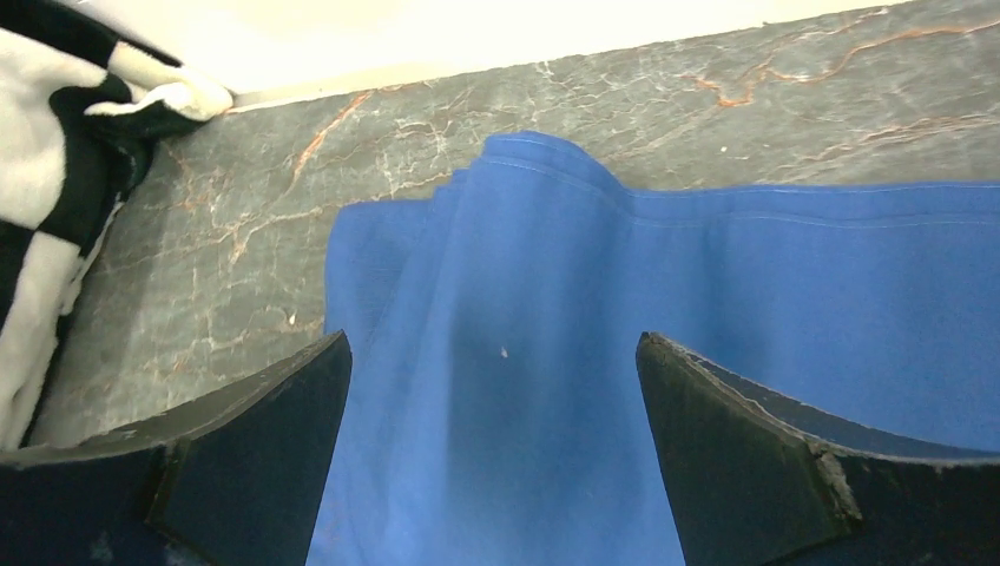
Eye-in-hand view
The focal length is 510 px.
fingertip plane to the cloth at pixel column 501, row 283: 3.9 cm.
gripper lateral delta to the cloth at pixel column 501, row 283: Right 0.3 cm.
